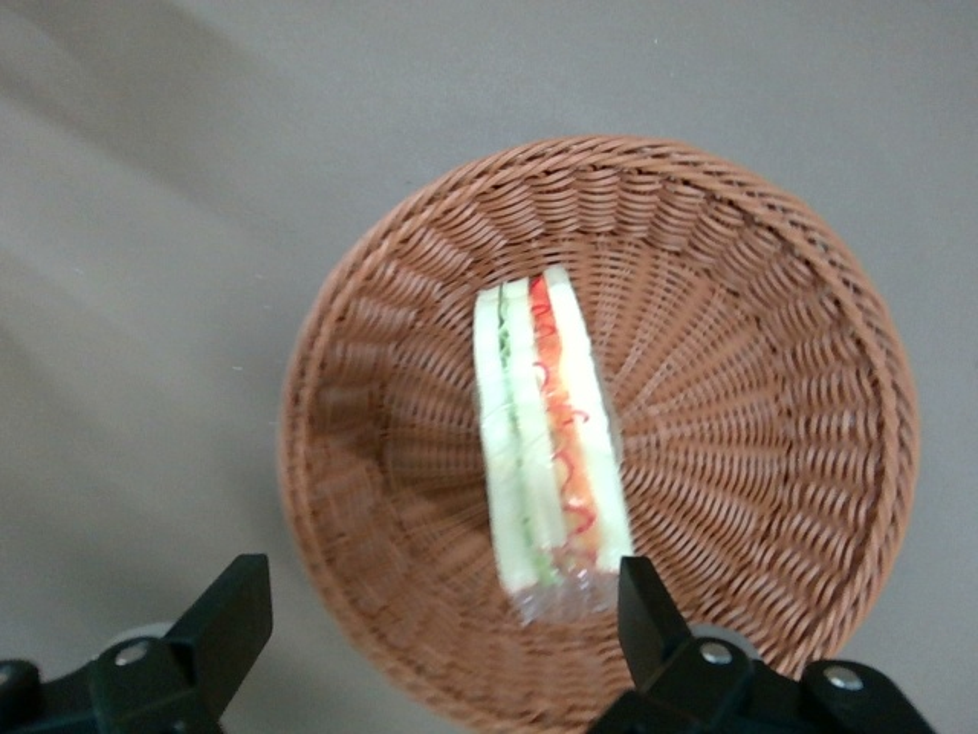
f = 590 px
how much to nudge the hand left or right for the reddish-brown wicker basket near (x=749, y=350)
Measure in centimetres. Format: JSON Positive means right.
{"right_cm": 14.4}
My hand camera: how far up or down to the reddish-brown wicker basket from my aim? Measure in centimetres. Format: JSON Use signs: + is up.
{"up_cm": 4.1}
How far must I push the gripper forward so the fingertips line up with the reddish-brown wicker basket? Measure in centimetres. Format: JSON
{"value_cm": 14.8}
